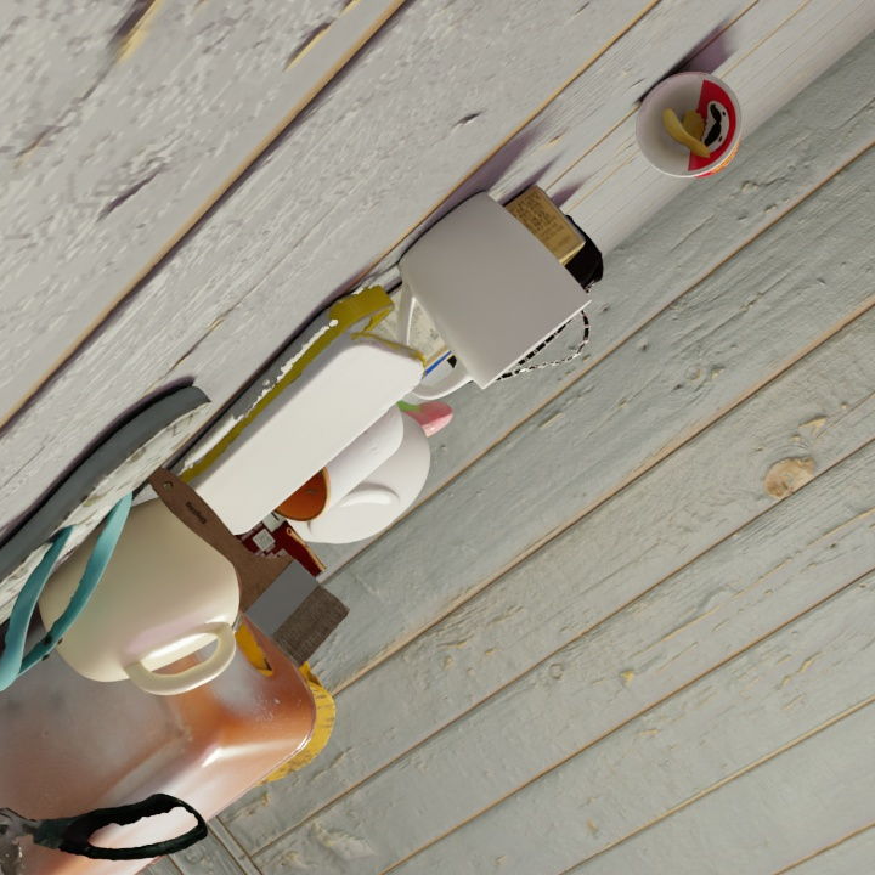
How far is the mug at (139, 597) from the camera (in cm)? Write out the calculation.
Edges: (83, 544), (216, 677)
Physical span: about 11.3 cm
Span in pixels = sqrt((216 - 83)^2 + (677 - 544)^2) = 188 px
Focal length: about 1120 px
Depth = focal length * physical span / span in pixels = 1120 * 11.3 / 188 = 67.3 cm
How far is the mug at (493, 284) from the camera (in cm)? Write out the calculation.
Edges: (412, 391), (566, 265)
Physical span: about 11.6 cm
Span in pixels = sqrt((566 - 412)^2 + (391 - 265)^2) = 199 px
Depth = focal length * physical span / span in pixels = 1120 * 11.6 / 199 = 65.3 cm
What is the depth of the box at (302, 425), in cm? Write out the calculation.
Edges: (192, 488), (393, 305)
Physical span: about 16.6 cm
Span in pixels = sqrt((393 - 192)^2 + (488 - 305)^2) = 272 px
Depth = focal length * physical span / span in pixels = 1120 * 16.6 / 272 = 68.4 cm
